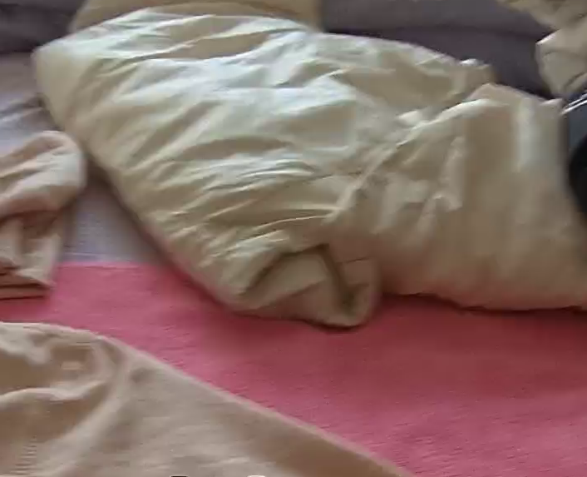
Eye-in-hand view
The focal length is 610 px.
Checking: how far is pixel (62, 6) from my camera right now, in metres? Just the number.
0.718
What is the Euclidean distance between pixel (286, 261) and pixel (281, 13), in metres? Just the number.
0.487
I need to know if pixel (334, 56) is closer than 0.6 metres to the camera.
Yes.
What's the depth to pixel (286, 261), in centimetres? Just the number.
27.1
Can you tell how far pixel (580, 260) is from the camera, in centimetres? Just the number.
29.9
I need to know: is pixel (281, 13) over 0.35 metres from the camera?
Yes.
